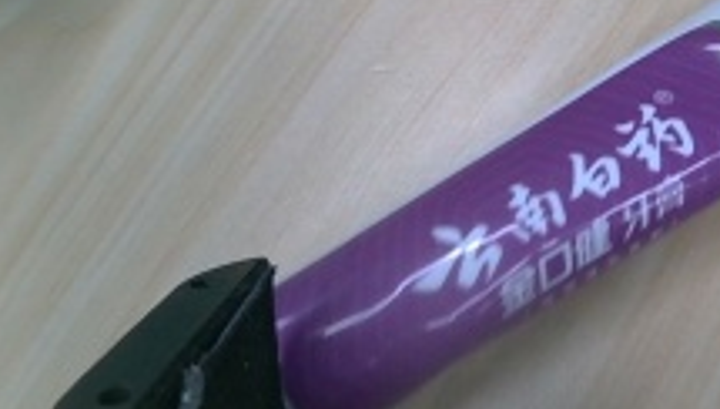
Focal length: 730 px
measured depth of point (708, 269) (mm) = 138
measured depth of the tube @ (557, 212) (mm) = 117
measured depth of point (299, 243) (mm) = 153
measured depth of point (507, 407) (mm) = 135
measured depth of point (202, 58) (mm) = 172
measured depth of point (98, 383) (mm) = 68
